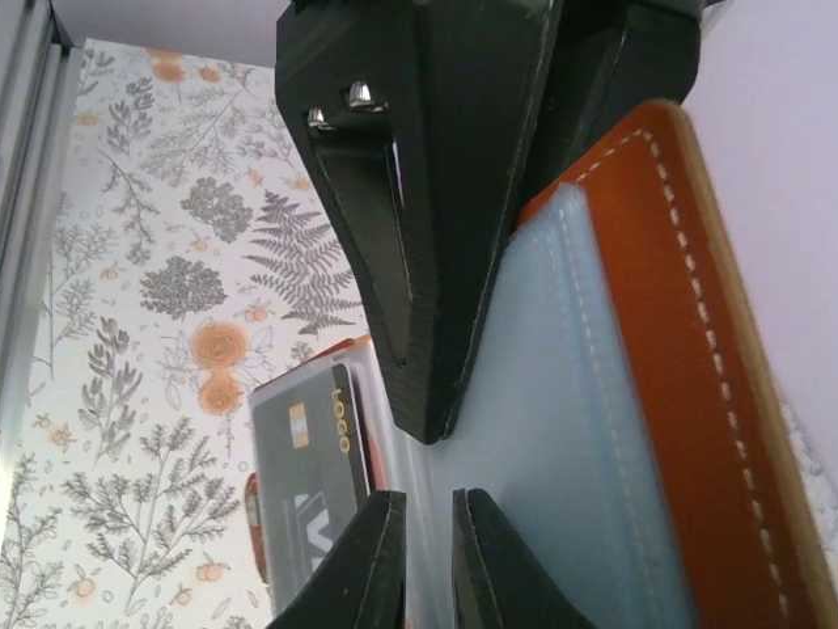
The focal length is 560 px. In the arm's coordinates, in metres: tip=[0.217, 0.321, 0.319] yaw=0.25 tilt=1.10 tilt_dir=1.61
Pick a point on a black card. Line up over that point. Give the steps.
Black card: at (313, 477)
Spot straight below the gripper: (404, 544)
Error right in the image: about -0.014 m
Error up in the image: about 0.021 m
Image right, in the arm's axes = (cos(yaw), sin(yaw)) = (cos(0.25), sin(0.25)) = (0.969, 0.247)
Image up, in the arm's axes = (-sin(yaw), cos(yaw)) = (-0.247, 0.969)
Move = error right * image right + error up * image up = -0.014 * (0.969, 0.247) + 0.021 * (-0.247, 0.969) = (-0.019, 0.017) m
New position = tip + move = (0.217, 0.321) + (-0.019, 0.017) = (0.198, 0.338) m
Length of the move = sqrt((-0.019)^2 + 0.017^2) = 0.025 m
Lined up to begin with (within 0.02 m)? 0.025 >= 0.02, so no
